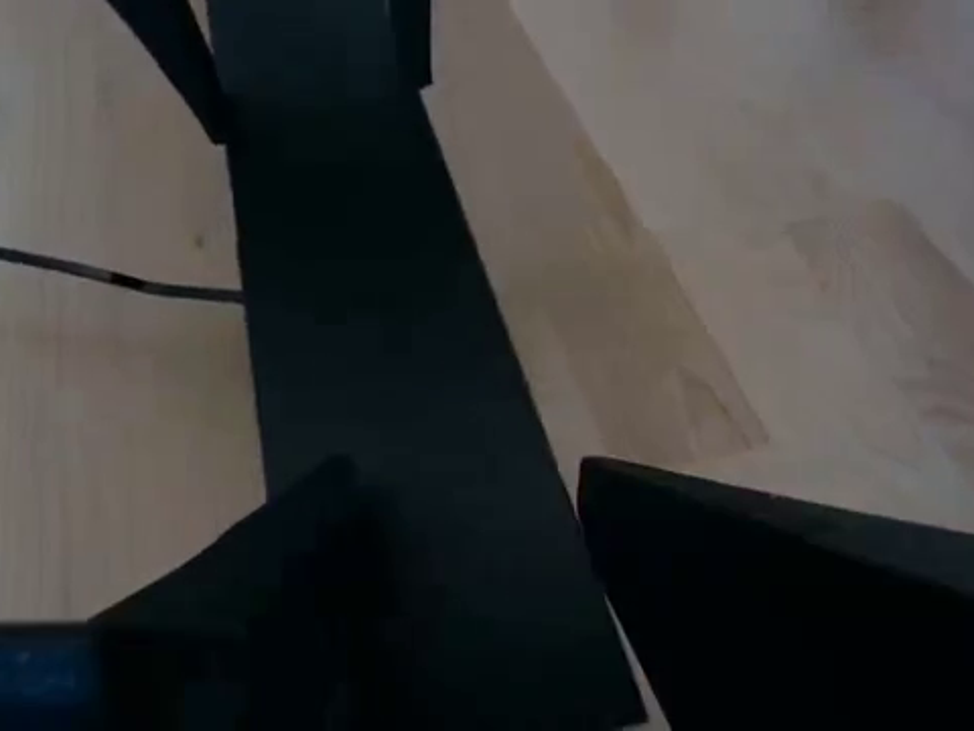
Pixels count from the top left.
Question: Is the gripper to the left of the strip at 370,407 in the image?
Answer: No

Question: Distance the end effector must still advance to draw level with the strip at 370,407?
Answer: 0.8cm.

